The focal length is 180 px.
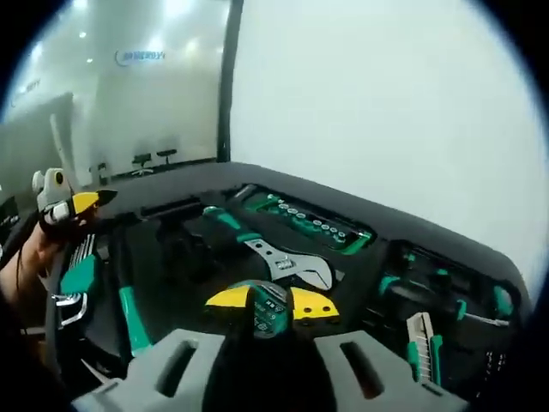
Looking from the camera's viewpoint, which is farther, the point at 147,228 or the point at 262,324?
the point at 147,228

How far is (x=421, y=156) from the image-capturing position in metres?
0.320

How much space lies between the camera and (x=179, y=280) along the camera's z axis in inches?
5.09

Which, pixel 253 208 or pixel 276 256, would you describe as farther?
pixel 253 208

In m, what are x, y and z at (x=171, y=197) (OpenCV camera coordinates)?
(-0.181, -0.013, 0.294)

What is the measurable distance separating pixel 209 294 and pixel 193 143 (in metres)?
0.818

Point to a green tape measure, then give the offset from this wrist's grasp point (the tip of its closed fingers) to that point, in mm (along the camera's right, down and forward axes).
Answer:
(268, 307), offset (-14, 16, -16)

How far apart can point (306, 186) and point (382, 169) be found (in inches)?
8.47

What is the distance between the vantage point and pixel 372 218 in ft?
0.998

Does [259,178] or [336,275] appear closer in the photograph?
[336,275]

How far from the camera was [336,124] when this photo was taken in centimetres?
46.8

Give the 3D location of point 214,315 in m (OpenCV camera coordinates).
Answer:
(-0.027, 0.051, 0.070)

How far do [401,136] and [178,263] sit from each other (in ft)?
1.663

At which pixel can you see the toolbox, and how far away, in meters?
(385, 248), 0.184 meters

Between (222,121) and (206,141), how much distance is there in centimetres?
12.8

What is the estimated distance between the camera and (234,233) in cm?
20.4

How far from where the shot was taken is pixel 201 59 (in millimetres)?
606

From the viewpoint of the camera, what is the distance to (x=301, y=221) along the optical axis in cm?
24.5

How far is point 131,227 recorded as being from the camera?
19.2 cm
